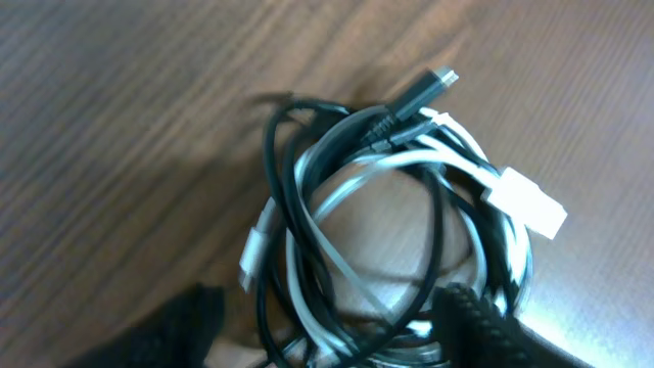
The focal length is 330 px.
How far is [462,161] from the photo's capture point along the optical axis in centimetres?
14.4

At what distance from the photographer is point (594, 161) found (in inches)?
6.36

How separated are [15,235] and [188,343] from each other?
0.12 metres

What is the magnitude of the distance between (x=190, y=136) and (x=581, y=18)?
20.6 cm

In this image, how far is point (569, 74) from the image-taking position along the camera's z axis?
167mm

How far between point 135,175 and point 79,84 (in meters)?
0.05

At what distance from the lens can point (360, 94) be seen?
6.13 inches

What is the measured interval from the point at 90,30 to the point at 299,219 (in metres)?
0.13

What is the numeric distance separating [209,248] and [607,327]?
0.600 feet

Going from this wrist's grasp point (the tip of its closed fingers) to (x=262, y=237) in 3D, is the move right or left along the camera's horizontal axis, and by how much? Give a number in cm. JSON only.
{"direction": "left", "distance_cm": 2.7}

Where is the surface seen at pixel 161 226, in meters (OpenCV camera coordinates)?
(-0.071, 0.018, 0.140)

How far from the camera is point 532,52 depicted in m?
0.17

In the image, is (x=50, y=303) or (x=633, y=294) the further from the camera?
(x=633, y=294)

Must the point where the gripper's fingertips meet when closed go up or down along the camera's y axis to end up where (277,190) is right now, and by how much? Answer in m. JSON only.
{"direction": "up", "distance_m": 0.031}

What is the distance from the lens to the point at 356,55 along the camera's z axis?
158 millimetres

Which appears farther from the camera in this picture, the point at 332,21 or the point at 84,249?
the point at 332,21

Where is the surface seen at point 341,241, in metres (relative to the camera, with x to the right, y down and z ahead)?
(0.005, 0.025, 0.146)

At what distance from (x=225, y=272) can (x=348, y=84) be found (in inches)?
3.97

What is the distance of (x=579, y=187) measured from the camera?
0.522ft

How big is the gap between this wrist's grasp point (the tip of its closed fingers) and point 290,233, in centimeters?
4.2

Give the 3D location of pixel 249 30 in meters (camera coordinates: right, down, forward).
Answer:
(-0.037, -0.073, 0.156)

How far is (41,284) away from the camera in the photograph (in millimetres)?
134

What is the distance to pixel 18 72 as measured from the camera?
0.473ft

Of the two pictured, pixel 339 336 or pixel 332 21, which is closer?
pixel 339 336

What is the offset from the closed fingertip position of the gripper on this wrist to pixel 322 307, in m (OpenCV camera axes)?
(-0.002, 0.016, 0.040)
